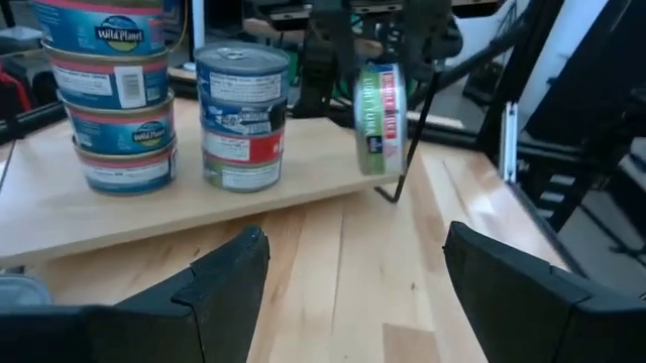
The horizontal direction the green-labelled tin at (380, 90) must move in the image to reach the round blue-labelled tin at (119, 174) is left.
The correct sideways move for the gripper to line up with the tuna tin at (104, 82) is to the left.
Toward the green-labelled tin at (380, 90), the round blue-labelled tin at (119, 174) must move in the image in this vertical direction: up.
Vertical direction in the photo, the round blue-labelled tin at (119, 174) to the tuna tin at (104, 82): up.
